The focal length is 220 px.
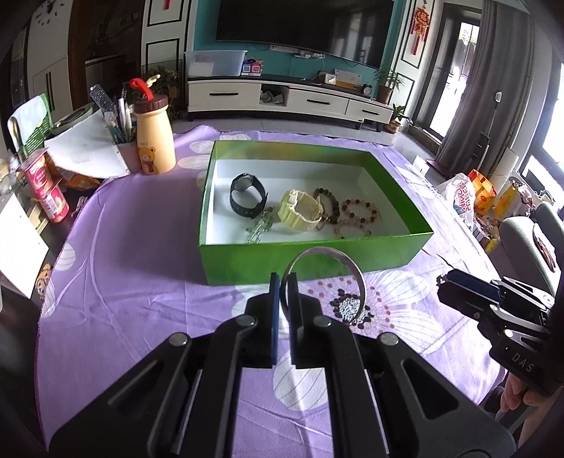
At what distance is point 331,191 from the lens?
0.38 meters

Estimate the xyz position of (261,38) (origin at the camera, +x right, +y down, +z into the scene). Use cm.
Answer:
(-18.7, -163.2, 139.2)

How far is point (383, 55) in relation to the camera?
1.64m

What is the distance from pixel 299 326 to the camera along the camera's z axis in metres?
0.08

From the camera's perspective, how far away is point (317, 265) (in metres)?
0.23

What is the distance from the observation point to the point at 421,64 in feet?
5.61

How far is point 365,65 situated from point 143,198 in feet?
7.99

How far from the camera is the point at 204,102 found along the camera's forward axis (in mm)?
1508

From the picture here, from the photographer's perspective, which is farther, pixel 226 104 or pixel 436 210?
pixel 226 104

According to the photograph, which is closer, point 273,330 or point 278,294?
point 273,330

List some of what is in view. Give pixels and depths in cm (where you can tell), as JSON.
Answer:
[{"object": "green box", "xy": [317, 259], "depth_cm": 21.6}, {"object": "silver bangle", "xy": [347, 262]}, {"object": "purple flowered cloth", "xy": [123, 282], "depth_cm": 19.8}, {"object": "yellow bear bottle", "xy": [155, 137], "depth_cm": 30.3}, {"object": "cream watch", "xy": [300, 211]}, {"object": "black watch", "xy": [247, 194], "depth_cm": 33.8}]

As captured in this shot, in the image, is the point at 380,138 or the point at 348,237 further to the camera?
the point at 380,138

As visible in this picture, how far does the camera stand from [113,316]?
166 millimetres

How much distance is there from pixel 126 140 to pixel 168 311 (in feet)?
1.06

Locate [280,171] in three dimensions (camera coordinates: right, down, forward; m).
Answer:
(-0.004, -0.090, 0.370)

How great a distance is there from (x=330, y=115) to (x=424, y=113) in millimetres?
1631

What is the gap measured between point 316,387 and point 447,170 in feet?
8.20

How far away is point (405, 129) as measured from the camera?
2406 mm
